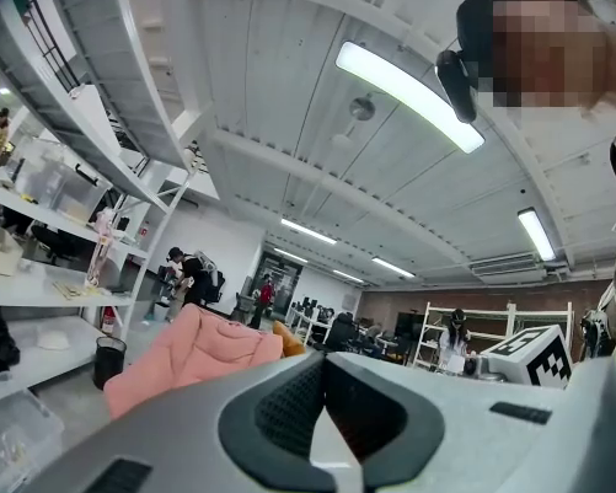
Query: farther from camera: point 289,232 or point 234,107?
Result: Point 289,232.
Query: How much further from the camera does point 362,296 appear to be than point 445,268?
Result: 1.74 meters.
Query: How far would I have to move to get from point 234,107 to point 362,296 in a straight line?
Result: 5.38 meters.
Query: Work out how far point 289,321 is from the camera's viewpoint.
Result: 5.16 meters.
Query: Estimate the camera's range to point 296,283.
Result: 5.28 meters.
